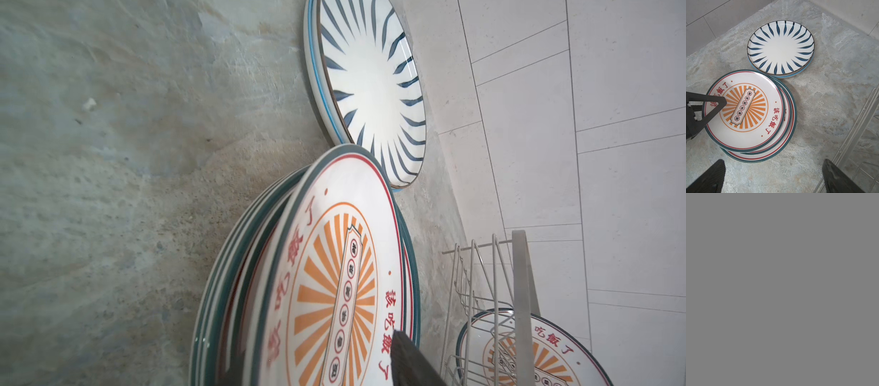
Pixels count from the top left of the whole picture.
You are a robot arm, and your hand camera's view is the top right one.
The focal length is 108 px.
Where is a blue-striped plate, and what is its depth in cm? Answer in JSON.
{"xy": [780, 48], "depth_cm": 33.8}
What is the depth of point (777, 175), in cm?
23.7
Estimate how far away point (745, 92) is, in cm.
26.6
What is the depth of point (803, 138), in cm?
25.8
